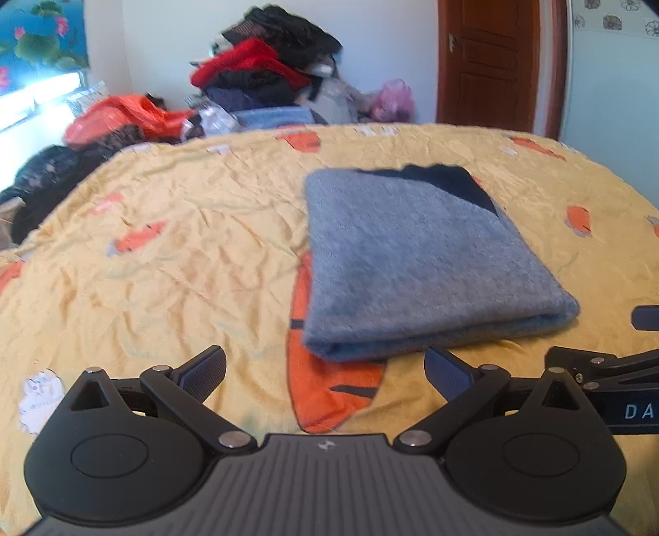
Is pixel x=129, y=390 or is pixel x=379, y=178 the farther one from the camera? pixel x=379, y=178
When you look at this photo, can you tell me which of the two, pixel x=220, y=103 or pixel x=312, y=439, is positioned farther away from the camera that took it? pixel x=220, y=103
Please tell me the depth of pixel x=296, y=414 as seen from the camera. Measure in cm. 16.5
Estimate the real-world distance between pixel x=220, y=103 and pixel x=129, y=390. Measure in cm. 175.5
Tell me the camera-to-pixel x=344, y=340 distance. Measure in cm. 17.9
